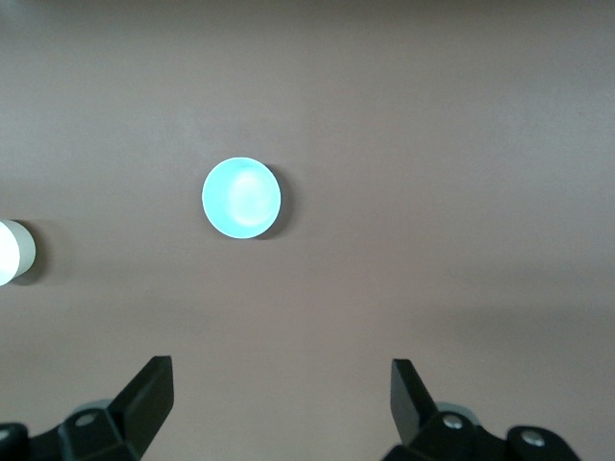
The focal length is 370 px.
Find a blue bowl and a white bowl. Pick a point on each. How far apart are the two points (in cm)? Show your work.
Blue bowl: pixel (241, 198), depth ≈ 59.1 cm
White bowl: pixel (11, 253), depth ≈ 60.3 cm
Gap in the image plane ≈ 39.2 cm
Depth gap = 60.3 - 59.1 = 1.2 cm
Total distance = sqrt(gap in the image plane^2 + depth gap^2) = sqrt(39.2^2 + 1.2^2) = 39.2 cm
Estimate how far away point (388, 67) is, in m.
0.54
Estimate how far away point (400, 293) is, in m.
0.58
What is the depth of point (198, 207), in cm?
60.8
